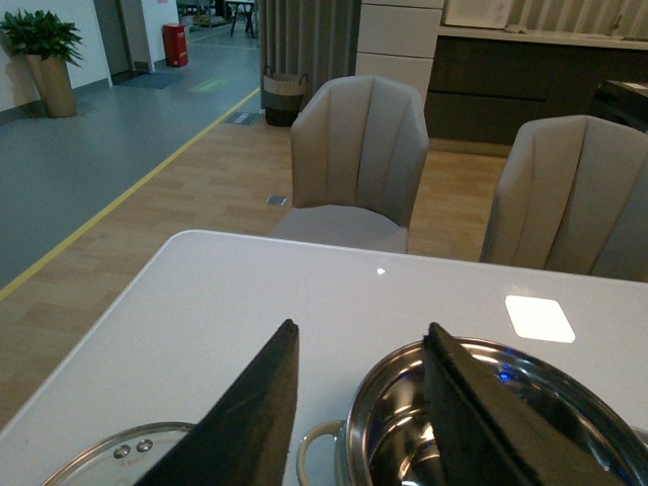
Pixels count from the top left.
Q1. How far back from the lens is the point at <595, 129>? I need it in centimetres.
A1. Roughly 109.1 centimetres from the viewpoint.

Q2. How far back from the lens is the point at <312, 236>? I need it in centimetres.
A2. Roughly 138.1 centimetres from the viewpoint.

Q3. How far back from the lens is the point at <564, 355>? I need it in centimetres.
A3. Roughly 57.8 centimetres from the viewpoint.

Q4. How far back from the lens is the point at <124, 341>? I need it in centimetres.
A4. Roughly 56.5 centimetres from the viewpoint.

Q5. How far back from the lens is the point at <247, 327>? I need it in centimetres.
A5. Roughly 59.9 centimetres from the viewpoint.

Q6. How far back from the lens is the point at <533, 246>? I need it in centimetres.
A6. Roughly 119.1 centimetres from the viewpoint.

